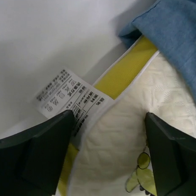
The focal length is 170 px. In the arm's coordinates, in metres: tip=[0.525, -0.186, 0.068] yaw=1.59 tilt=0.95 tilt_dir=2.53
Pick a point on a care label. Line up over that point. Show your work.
Care label: at (66, 97)
Where the gripper would land: (108, 115)
Error right in the image ≈ -0.029 m
Error up in the image ≈ 0.017 m
Image right, in the arm's axes = (cos(yaw), sin(yaw)) = (cos(1.59), sin(1.59)) = (-0.019, 1.000)
Image up, in the arm's axes = (-sin(yaw), cos(yaw)) = (-1.000, -0.019)
Move = error right · image right + error up · image up = -0.029 · (-0.019, 1.000) + 0.017 · (-1.000, -0.019) = (-0.016, -0.029) m
Target = tip + move = (0.525, -0.186) + (-0.016, -0.029) = (0.509, -0.215) m
Distance to move = √((-0.016)² + (-0.029)²) = 0.033 m
Lined up to begin with (within 0.02 m)? 0.033 ≥ 0.02, so no
